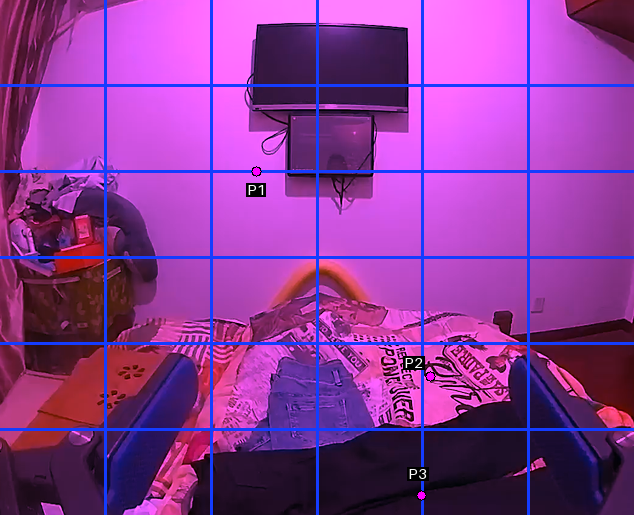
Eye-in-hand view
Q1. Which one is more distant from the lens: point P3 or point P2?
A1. point P2

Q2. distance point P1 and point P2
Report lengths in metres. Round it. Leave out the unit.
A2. 1.3

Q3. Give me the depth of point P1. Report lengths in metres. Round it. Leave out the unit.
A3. 1.7

